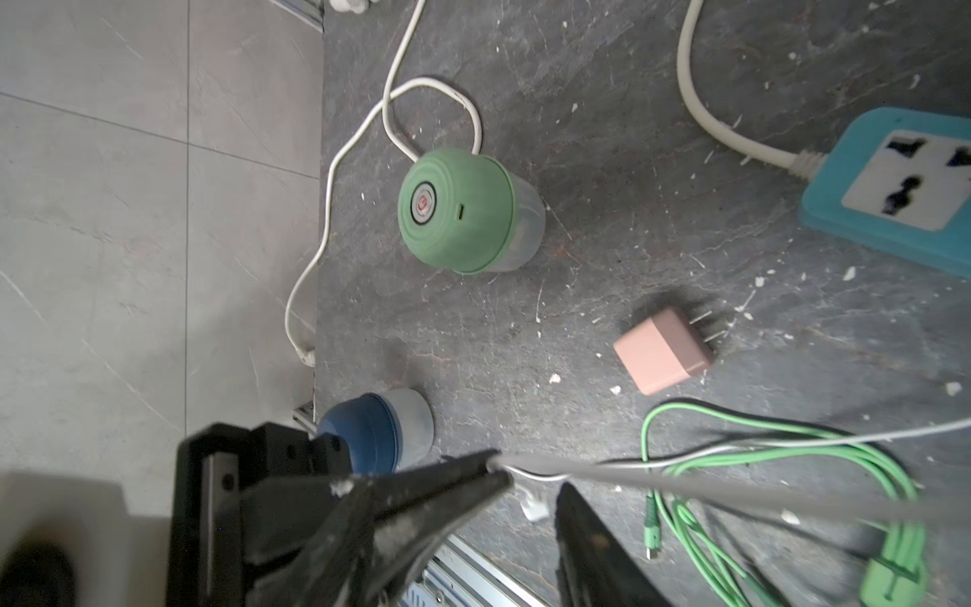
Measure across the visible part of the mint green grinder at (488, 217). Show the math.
True size ≈ 12.3 cm
Edges: (399, 195), (544, 232)
Size in pixels = sqrt((544 - 399)^2 + (232 - 195)^2) = 150 px
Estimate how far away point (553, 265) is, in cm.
30.0
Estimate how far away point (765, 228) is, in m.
0.206
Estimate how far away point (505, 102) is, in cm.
33.2
